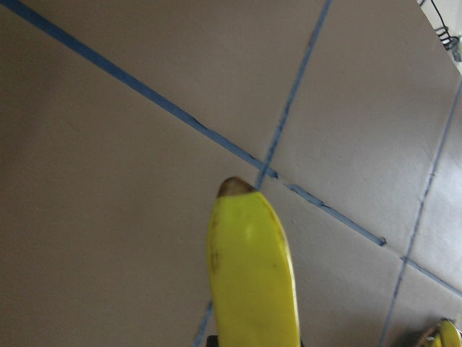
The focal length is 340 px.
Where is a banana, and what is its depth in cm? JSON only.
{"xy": [250, 272], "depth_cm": 13.3}
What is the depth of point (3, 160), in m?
0.271
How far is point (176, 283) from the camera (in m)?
0.376
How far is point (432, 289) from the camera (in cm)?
75.6
